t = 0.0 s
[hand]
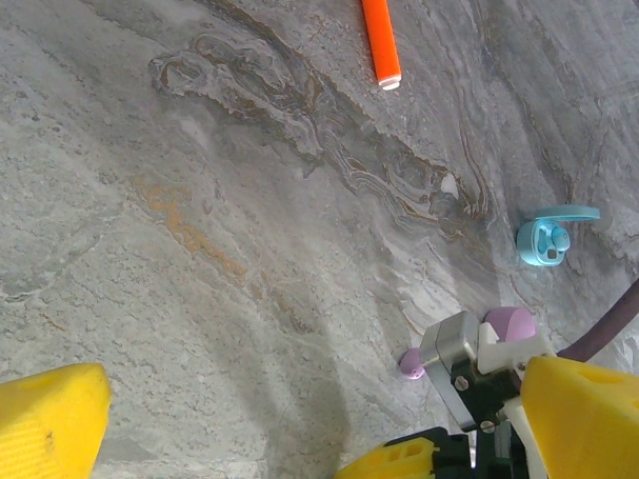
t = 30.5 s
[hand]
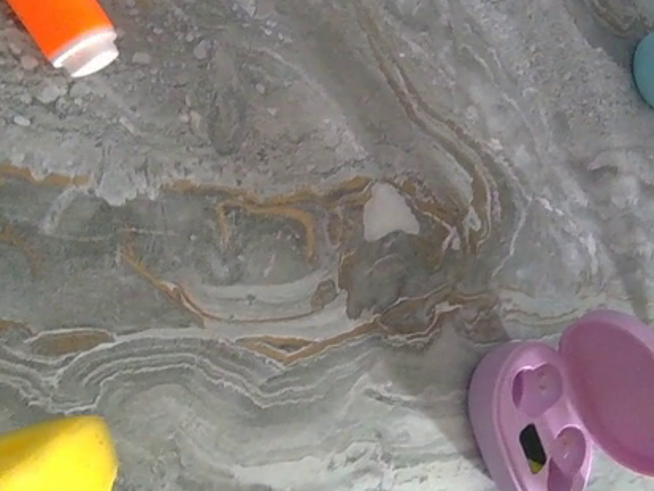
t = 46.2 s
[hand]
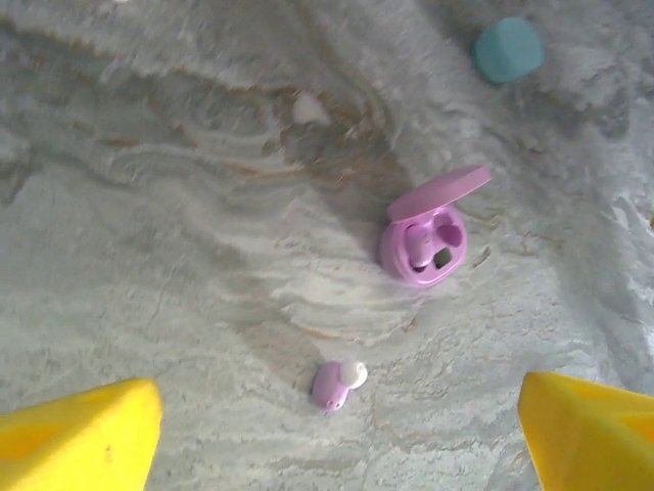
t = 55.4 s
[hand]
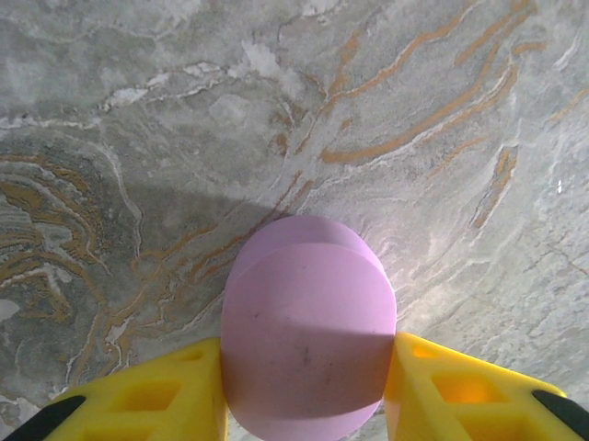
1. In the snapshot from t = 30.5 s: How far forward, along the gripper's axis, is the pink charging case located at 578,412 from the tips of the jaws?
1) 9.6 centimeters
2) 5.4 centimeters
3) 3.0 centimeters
1)
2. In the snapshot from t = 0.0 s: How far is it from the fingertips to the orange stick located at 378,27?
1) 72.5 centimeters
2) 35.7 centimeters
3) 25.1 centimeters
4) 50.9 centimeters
3)
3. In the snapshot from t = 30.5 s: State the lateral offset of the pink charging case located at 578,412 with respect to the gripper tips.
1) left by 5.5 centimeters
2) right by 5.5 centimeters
2)
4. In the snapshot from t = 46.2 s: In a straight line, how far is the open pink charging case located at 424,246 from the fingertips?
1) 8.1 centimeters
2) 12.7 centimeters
2)
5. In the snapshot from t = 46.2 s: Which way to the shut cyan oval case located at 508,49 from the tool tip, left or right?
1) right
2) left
1)
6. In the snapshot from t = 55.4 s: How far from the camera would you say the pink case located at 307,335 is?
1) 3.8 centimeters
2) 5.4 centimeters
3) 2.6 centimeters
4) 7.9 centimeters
4)
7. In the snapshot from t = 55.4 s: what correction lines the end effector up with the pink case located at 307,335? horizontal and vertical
right by 0.1 centimeters, then up by 1.5 centimeters
